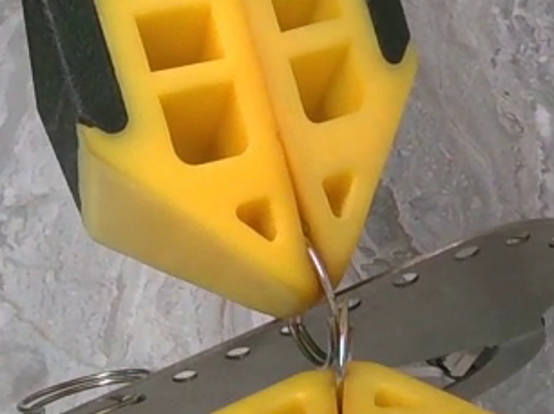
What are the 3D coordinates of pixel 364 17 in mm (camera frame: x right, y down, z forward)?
(13, -29, 104)

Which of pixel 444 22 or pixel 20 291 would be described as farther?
pixel 444 22

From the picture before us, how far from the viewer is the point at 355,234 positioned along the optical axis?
0.10 metres

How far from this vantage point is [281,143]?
9.9 centimetres

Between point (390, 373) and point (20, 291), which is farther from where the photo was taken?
point (20, 291)

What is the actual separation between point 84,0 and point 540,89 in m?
0.49

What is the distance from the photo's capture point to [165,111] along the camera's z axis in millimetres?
96

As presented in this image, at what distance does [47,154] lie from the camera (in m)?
0.43

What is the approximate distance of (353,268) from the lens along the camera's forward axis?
41.6 cm

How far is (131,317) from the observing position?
382mm

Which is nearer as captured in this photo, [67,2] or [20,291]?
[67,2]

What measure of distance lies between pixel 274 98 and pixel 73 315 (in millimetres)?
308

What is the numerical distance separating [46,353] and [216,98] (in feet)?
0.98

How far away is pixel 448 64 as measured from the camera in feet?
1.73

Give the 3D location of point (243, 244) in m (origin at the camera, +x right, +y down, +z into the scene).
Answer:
(-0.004, 0.005, 0.096)

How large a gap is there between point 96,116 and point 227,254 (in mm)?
25

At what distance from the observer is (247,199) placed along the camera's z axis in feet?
0.32
